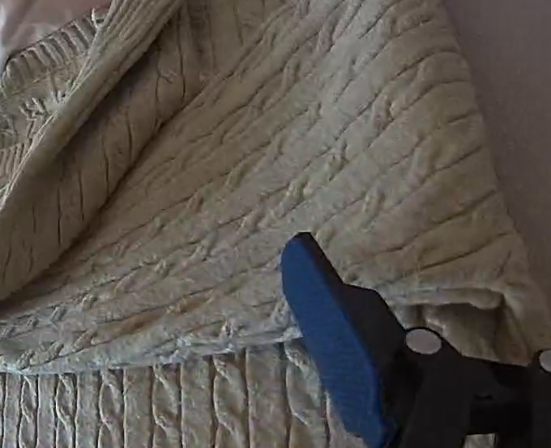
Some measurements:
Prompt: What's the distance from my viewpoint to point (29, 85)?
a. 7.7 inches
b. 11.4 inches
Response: b. 11.4 inches

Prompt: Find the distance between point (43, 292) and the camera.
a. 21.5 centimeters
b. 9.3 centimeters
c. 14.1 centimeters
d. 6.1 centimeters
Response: a. 21.5 centimeters

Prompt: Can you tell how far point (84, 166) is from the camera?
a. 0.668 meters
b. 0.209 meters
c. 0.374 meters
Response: b. 0.209 meters

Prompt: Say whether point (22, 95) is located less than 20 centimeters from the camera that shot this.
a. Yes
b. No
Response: b. No

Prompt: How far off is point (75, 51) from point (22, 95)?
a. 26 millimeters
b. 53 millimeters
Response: b. 53 millimeters

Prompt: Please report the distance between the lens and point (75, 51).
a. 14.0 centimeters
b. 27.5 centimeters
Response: b. 27.5 centimeters

